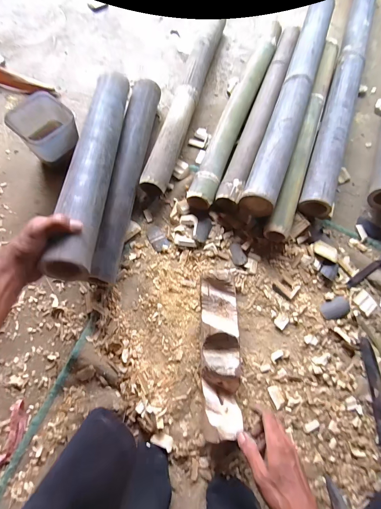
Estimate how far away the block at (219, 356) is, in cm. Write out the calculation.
Edge pixels: (217, 271), (223, 440)
Real size ≈ 32.6 cm
Size in the image = √((223 - 217)² + (440 - 271)²) = 169 px
Focal length ≈ 270 px
Distance = focal length · real size / size in the image = 270 · 32.6 / 169 = 52.1 cm
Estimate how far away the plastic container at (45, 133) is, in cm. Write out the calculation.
Edge pixels: (21, 100), (72, 152)
Real size ≈ 15.8 cm
Size in the image = √((72 - 21)² + (152 - 100)²) = 73 px
Distance = focal length · real size / size in the image = 270 · 15.8 / 73 = 58.4 cm
